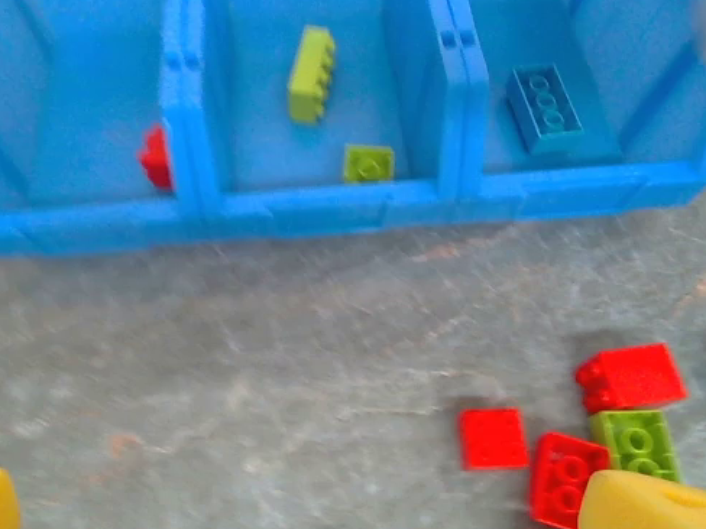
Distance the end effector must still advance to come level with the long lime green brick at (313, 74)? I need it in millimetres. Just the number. 364
